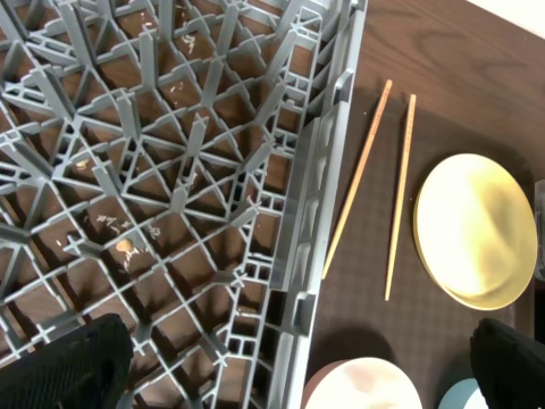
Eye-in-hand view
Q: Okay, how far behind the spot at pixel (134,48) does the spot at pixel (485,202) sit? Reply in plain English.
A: Approximately 97mm.
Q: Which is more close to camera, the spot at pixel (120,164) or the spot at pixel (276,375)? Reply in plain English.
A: Should be the spot at pixel (276,375).
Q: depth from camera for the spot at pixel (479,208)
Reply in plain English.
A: About 443mm.
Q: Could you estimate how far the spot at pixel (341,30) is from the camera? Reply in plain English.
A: About 349mm from the camera.
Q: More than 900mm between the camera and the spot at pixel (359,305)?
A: No.
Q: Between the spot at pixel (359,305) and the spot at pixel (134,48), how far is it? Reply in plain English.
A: 331mm or so.
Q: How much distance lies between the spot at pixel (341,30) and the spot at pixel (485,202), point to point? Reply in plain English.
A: ~280mm
